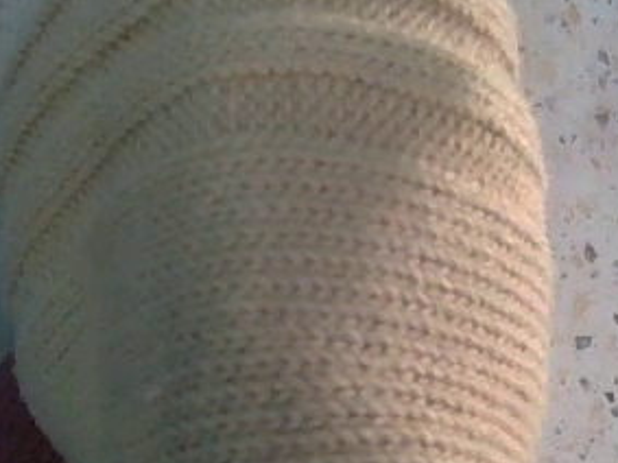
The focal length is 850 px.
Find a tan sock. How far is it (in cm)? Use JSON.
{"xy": [276, 254], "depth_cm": 6.0}
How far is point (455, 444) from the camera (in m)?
0.060
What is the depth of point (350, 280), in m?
0.060
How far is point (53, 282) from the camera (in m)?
0.073
